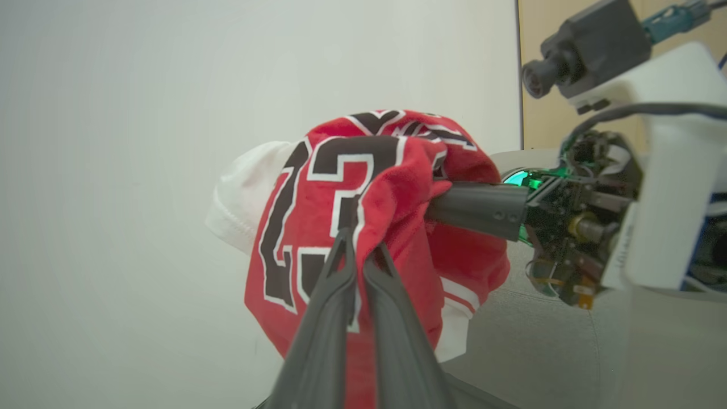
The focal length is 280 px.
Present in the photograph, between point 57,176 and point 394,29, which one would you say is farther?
point 394,29

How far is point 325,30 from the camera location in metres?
0.654

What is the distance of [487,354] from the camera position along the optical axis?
0.457m

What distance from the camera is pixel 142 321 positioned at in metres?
0.458

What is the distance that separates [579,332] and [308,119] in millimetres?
624

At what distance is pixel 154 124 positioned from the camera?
45.2 centimetres

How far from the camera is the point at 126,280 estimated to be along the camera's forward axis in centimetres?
44.0

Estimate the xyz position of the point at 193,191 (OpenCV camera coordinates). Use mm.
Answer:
(-308, -11, 499)

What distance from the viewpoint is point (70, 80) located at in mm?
377

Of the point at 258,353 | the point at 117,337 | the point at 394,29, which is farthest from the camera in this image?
the point at 394,29

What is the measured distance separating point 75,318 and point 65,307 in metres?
0.023

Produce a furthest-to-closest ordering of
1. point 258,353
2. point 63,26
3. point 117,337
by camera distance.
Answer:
point 258,353
point 117,337
point 63,26

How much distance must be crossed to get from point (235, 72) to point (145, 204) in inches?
11.37

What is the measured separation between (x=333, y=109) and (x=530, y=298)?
0.565 meters

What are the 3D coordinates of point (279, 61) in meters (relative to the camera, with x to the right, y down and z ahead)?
(-0.178, -0.290, 0.585)

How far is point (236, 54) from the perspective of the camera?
1.733ft

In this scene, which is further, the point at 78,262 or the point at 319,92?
the point at 319,92

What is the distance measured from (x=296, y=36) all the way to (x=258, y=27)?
86mm

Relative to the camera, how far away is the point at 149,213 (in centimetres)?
45.7

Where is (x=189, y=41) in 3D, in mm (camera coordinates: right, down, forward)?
(-305, -274, 475)

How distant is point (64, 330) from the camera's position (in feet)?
1.272

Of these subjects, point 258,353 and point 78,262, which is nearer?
point 78,262

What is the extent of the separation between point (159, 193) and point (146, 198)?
0.064 ft
